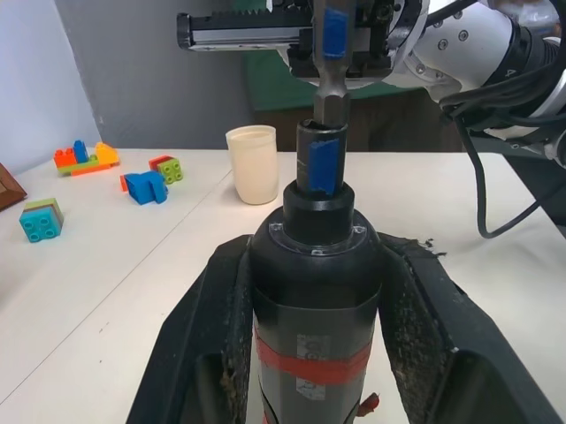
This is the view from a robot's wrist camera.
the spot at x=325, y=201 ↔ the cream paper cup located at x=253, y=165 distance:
16.2 in
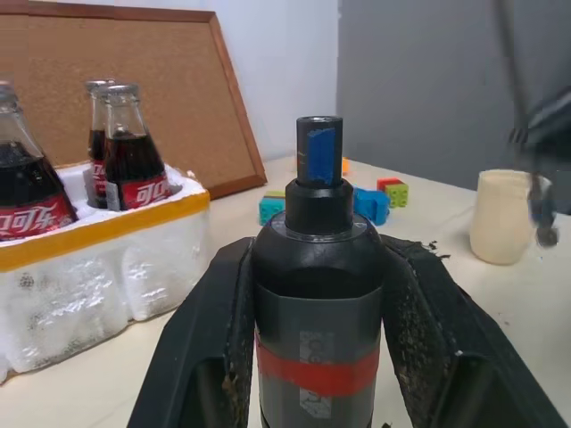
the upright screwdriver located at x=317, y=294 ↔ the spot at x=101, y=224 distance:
10.1 in
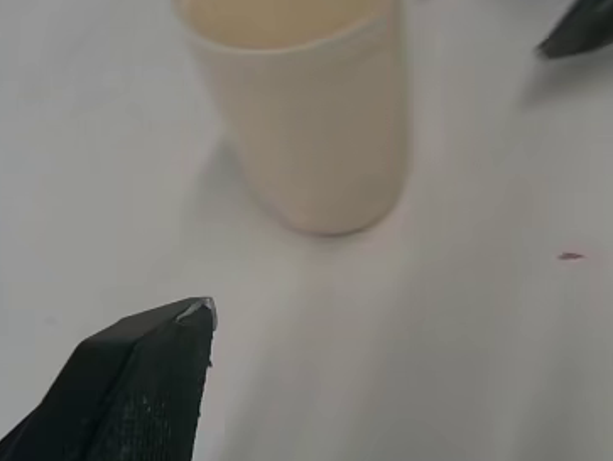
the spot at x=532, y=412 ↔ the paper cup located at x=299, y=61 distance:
4.4 in
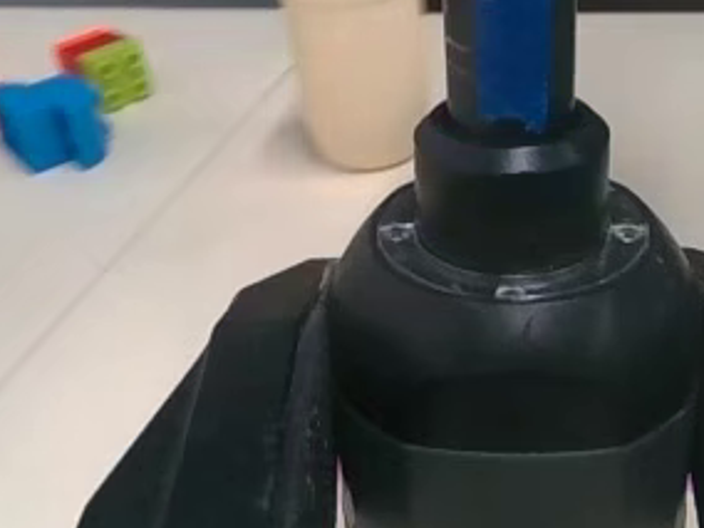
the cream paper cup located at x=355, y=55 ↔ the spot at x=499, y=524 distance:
15.7 in
